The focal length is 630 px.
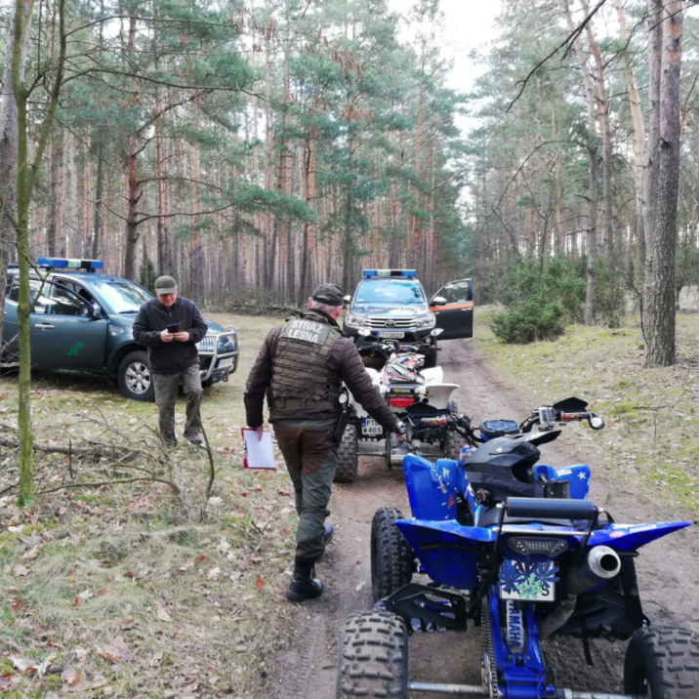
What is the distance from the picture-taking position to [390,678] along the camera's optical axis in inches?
92.1

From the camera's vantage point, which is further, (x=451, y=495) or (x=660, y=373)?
(x=660, y=373)

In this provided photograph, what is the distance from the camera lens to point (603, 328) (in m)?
16.4

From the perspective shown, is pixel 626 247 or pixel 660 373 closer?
pixel 660 373

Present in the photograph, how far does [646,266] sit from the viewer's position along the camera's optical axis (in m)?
10.6

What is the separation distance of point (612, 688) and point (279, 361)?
2490 millimetres

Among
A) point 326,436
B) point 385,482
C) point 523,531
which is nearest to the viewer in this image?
point 523,531

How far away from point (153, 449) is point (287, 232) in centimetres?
2718

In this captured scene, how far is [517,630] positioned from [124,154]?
18.4 metres

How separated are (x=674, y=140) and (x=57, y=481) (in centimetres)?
1011

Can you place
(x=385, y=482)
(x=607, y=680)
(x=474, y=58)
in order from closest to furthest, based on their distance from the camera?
(x=607, y=680), (x=385, y=482), (x=474, y=58)

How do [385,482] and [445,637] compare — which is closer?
[445,637]

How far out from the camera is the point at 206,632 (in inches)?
138

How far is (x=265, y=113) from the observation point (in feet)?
118

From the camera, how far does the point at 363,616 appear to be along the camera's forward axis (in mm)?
2623

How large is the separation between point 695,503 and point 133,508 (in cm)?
491

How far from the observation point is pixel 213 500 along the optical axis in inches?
206

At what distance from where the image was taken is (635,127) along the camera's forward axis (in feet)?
57.0

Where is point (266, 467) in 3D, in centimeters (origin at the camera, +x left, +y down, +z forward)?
(58, 81, 433)

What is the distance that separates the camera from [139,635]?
3326 mm

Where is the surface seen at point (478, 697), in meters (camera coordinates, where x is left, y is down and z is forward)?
(-0.53, 1.44, 2.59)

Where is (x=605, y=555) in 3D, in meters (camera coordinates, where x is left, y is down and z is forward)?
(-0.96, 0.77, 2.35)

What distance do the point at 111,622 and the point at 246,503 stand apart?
6.66ft
